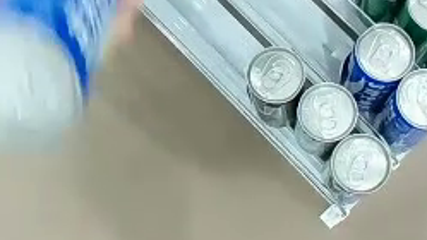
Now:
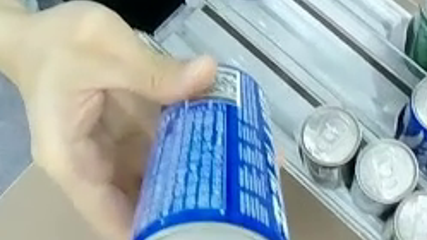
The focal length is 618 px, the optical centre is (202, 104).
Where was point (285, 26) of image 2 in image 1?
out of view
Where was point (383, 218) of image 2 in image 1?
[323, 158]
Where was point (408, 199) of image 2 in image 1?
[346, 141]
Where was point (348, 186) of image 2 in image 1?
[292, 124]
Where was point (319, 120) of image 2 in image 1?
[266, 60]
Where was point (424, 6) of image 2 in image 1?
out of view
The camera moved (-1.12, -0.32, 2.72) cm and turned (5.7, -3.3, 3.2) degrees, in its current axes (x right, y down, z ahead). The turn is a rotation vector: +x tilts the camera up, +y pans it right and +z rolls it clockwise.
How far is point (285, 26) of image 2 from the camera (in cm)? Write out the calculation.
Match in image 1: out of view, so can't triangulate
Estimated depth ≈ 66.9 cm
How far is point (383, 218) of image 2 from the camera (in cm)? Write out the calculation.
Match in image 1: (323, 158)
Lens distortion: too large to triangulate
Estimated depth ≈ 54.5 cm
